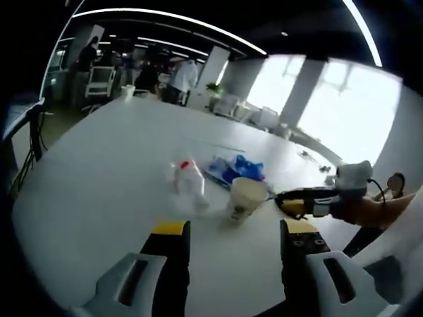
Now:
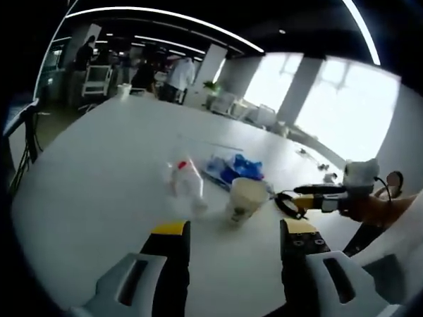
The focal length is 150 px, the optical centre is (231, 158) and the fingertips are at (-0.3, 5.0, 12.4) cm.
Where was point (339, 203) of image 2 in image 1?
[331, 208]
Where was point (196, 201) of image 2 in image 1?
[198, 200]
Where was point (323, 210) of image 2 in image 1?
[315, 214]
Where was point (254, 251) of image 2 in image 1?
[254, 249]
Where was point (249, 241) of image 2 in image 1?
[249, 239]
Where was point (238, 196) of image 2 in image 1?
[238, 195]
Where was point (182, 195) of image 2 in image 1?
[185, 193]
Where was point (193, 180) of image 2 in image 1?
[195, 179]
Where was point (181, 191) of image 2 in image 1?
[183, 189]
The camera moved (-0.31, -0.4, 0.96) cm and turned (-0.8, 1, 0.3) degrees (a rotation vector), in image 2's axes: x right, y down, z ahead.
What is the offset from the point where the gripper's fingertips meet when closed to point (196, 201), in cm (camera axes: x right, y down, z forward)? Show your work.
Same point in image 1: (198, 200)
Lens distortion: small
Without the rotation = (198, 200) rotated by (0.8, -1, -0.3) degrees = (196, 198)
Shift in y = 198 - 201 = -3 px, too small to triangulate
Depth ~ 25.9 cm
Right of the camera ~ -6.4 cm
Down from the camera ~ 7.9 cm
From the fingertips = (right, down, depth) - fingertips = (-6.4, 7.9, 25.9) - (-0.3, 5.0, 12.4) = (-6.1, 2.9, 13.5) cm
Would closing now pinch that exact spot? no
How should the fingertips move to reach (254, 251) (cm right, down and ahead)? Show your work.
Same point in image 1: (254, 249)
Lens distortion: too large to triangulate
Depth ~ 23.8 cm
Right of the camera ~ 4.4 cm
Down from the camera ~ 17.4 cm
From the fingertips = (right, down, depth) - fingertips = (4.4, 17.4, 23.8) - (-0.3, 5.0, 12.4) = (4.7, 12.4, 11.4) cm
Would closing now pinch that exact spot? no
